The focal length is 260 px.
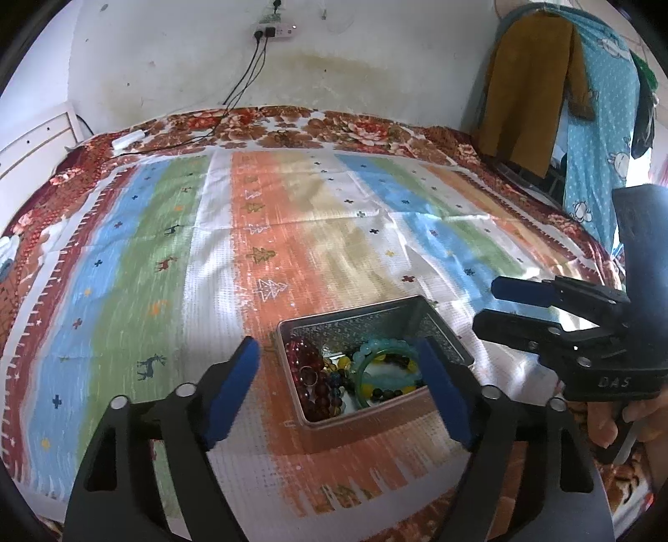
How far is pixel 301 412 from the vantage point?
0.449 ft

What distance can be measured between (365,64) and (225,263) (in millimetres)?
1093

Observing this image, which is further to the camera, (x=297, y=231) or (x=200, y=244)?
(x=297, y=231)

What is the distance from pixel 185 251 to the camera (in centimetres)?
31.6

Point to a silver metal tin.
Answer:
(359, 321)

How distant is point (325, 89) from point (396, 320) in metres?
1.075

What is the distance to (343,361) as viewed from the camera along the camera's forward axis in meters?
0.237

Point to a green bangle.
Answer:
[359, 374]

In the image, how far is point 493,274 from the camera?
0.402 m

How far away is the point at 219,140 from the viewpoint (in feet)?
2.299

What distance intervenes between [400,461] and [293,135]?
0.945 m

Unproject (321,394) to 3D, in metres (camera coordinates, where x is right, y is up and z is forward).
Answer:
(-0.015, -0.103, 0.206)

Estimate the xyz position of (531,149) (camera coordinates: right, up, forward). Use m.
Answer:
(0.857, 0.564, 0.795)

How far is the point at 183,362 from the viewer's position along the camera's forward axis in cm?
19.8

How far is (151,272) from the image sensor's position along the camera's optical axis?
0.899ft

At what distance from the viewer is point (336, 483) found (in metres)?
0.147

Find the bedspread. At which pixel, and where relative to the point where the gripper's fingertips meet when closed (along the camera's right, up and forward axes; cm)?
(292,234), offset (-7.1, 9.9, 26.1)

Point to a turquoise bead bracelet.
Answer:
[388, 346]

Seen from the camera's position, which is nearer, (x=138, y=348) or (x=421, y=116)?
(x=138, y=348)

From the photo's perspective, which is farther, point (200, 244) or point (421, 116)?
point (421, 116)

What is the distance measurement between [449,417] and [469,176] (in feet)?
3.660
